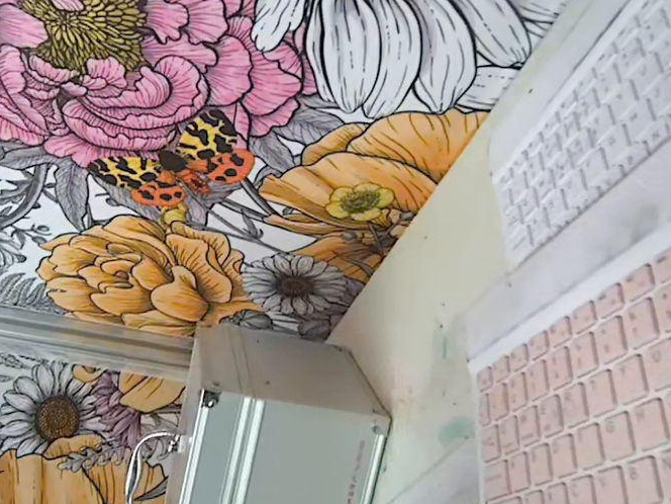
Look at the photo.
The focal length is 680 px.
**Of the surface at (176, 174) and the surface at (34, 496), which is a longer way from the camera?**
The surface at (34, 496).

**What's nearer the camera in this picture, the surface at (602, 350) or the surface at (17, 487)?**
The surface at (602, 350).

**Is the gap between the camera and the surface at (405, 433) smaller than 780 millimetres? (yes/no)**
Yes.

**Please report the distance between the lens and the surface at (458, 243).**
510 millimetres.

